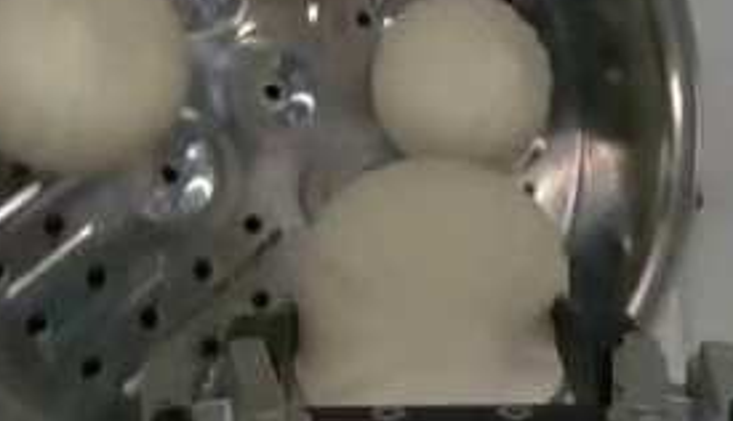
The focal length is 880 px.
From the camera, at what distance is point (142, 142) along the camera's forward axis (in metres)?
0.296

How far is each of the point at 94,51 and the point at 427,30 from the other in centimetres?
12.1

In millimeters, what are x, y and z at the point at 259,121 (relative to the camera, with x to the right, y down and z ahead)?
(-41, -35, 338)

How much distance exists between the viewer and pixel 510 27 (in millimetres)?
332

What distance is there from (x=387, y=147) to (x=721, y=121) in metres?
0.296

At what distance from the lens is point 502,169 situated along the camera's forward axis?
33.4 centimetres

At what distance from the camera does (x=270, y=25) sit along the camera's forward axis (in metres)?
0.344

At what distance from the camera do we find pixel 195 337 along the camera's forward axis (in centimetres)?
32.1

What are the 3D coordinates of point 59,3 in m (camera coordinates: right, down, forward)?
(-0.097, -0.066, 0.276)

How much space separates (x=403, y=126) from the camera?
330 millimetres

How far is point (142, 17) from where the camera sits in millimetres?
287

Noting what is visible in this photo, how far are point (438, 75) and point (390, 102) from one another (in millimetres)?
22

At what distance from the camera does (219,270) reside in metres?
0.327

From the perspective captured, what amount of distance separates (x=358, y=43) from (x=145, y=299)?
13.0 centimetres

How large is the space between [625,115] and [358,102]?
0.352ft

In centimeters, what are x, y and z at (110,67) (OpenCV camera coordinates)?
(-8.2, -4.6, 28.0)

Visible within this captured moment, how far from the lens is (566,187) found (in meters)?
0.360

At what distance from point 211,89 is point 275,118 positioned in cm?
2.7
